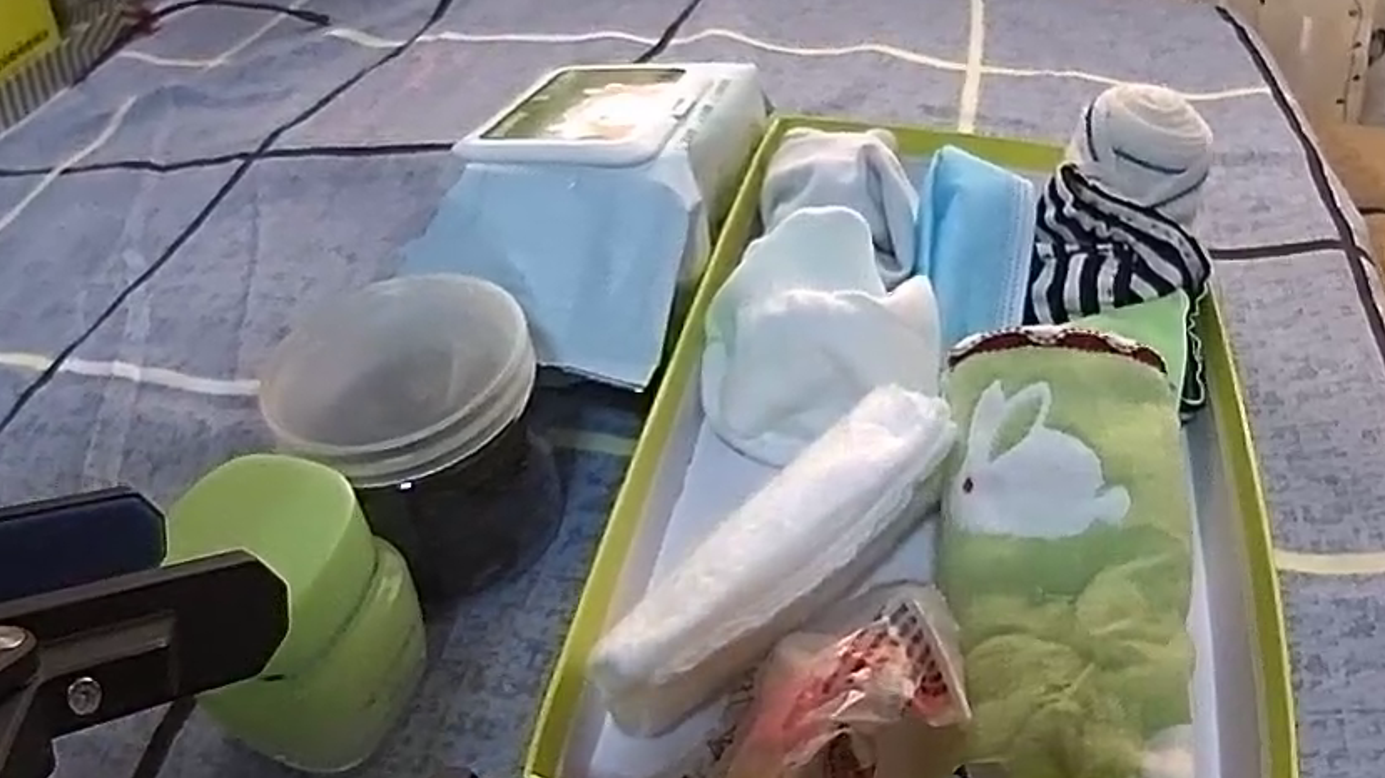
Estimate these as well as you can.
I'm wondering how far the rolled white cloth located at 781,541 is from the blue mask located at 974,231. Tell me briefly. About 13.1cm apart.
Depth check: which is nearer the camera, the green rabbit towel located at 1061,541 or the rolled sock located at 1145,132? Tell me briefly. The green rabbit towel.
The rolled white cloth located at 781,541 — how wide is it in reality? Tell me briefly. Looks like 2.9cm.
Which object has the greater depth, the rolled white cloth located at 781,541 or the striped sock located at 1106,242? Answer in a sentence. The striped sock is the more distant one.
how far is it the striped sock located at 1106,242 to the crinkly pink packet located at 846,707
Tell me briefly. Close to 18.2cm.
